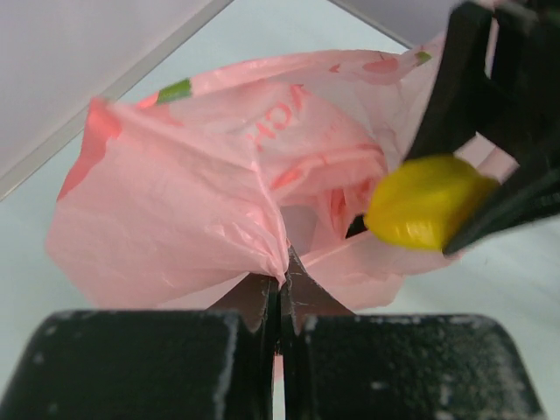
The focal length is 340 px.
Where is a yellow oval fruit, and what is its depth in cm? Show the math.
Position in the image: (421, 205)
Endpoints: (388, 242), (460, 159)
Size in pixels = √((460 − 388)² + (242 − 159)²) = 110 px
Actual size ≈ 7.3 cm
Distance from the camera = focal length × actual size / size in pixels = 340 × 7.3 / 110 = 22.6 cm
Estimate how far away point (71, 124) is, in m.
0.44
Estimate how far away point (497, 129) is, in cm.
22.9
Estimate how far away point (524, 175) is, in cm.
18.1
